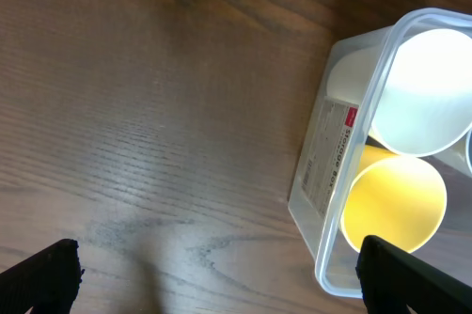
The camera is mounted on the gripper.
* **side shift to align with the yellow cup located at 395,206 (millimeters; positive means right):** 144
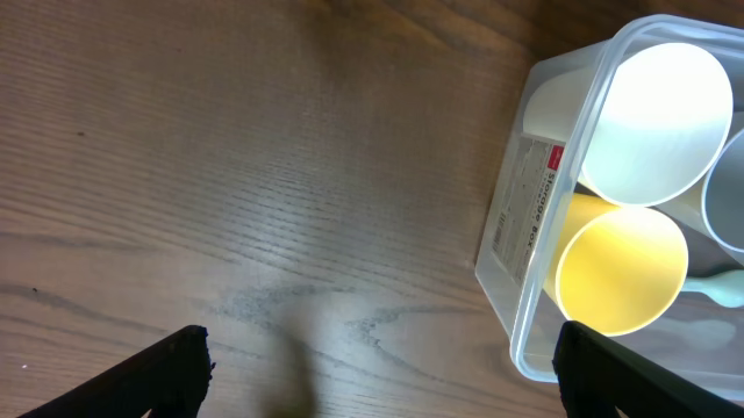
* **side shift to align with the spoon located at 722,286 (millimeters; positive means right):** 276
